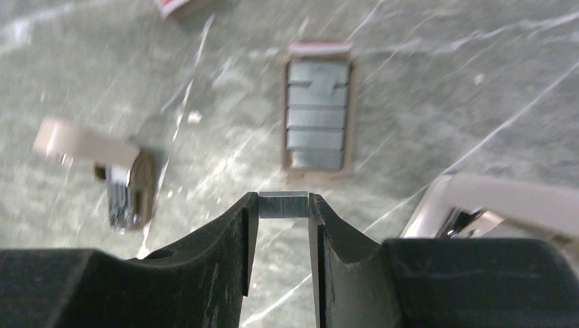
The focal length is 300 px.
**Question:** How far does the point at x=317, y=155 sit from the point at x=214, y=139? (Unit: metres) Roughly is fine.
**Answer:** I get 0.07 metres.

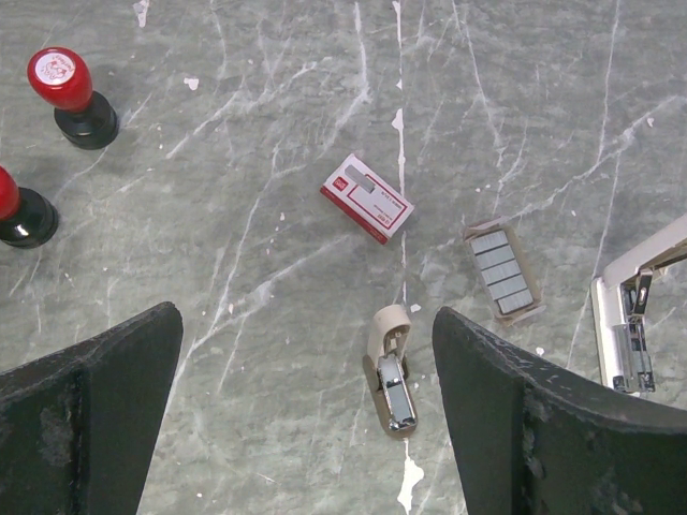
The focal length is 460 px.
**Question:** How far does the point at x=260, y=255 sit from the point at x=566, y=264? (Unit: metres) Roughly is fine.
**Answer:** I get 0.27 metres.

